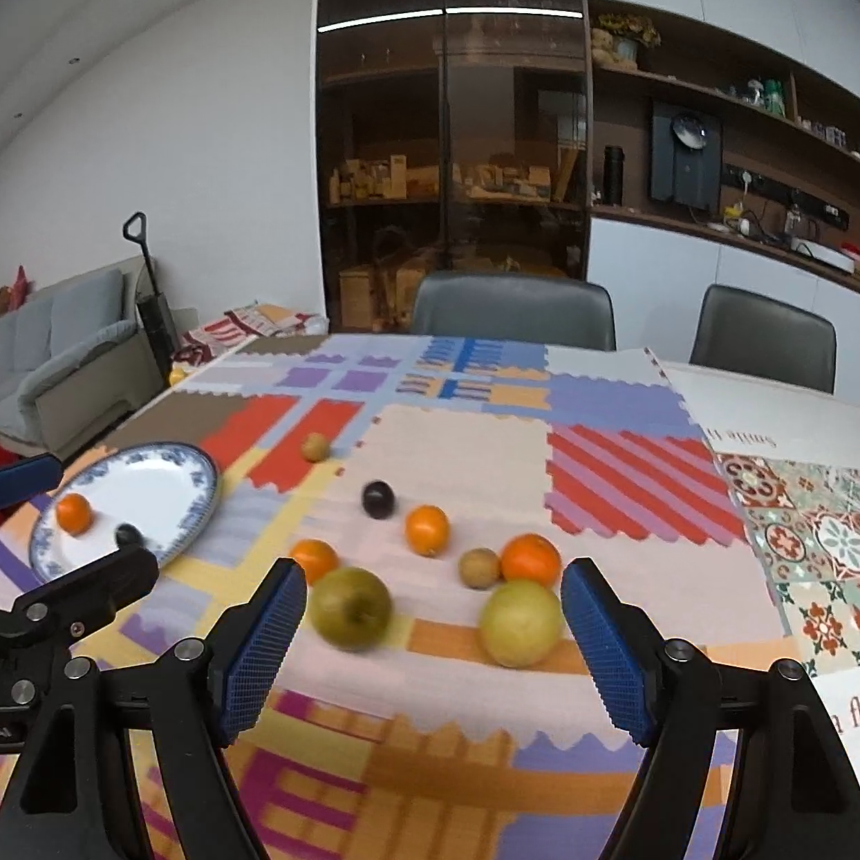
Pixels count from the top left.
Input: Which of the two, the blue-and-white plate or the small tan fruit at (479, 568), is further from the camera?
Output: The blue-and-white plate.
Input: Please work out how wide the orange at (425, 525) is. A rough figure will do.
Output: 0.03 m.
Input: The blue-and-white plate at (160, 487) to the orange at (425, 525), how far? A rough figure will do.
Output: 0.27 m.
